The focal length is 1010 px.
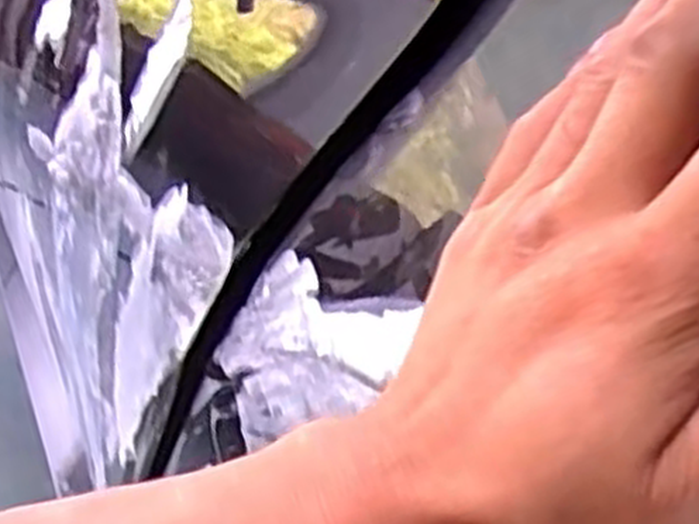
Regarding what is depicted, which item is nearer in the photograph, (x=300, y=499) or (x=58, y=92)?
(x=300, y=499)

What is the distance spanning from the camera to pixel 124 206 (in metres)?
0.646

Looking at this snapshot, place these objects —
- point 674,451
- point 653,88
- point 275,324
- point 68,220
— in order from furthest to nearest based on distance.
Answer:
point 68,220 > point 275,324 > point 653,88 > point 674,451

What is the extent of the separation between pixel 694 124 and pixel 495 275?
0.052 m

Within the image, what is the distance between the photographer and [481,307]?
0.243 meters

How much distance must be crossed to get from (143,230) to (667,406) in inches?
16.67

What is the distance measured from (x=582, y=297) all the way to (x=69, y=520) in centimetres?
14.0

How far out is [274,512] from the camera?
0.250m

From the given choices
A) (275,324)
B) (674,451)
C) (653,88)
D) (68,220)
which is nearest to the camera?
(674,451)

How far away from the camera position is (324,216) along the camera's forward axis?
15.95 inches

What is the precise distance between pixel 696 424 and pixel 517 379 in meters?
0.033

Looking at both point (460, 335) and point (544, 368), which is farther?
point (460, 335)

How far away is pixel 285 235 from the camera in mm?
423

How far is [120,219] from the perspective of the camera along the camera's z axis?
2.134 feet

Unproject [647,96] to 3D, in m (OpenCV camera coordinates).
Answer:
(0.062, -0.036, 0.233)

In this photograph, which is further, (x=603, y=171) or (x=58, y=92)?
(x=58, y=92)

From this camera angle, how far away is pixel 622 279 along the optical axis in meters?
0.218

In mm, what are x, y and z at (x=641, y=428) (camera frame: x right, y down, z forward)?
(52, 30, 208)

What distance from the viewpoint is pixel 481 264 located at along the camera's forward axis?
251 mm

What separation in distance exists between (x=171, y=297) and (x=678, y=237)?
0.358m

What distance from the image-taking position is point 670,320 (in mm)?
214

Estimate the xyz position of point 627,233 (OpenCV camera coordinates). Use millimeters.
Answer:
(55, -7, 223)

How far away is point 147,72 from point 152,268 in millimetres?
153
